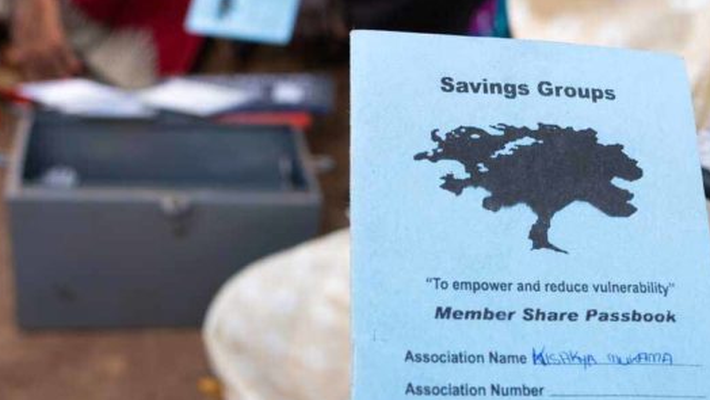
In the real world, how long is the metal cash box at (148, 214) in centimetres? Return JSON. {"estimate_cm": 32}
Please report the distance between the lens and the metal cash box at (148, 214). Give it in centimetres. Return JSON. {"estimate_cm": 141}
